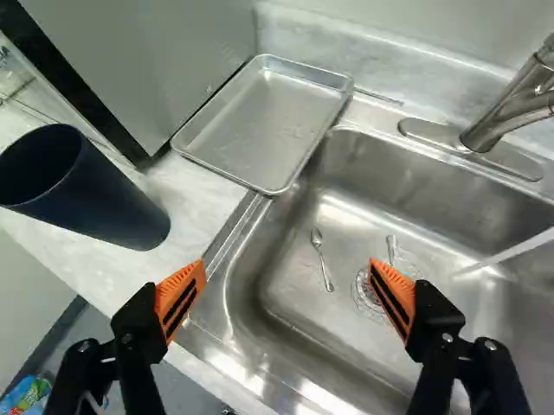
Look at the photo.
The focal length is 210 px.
the small utensil near <391, 247> / the surface at <368, 341> distance - 21.9 cm
the small utensil near <391, 247>/the surface at <405, 329> closer to camera - the surface at <405, 329>
depth to the surface at <396, 127> - 39.3 cm
less depth (the surface at <88, 145> vs the surface at <374, 27>) - the surface at <88, 145>
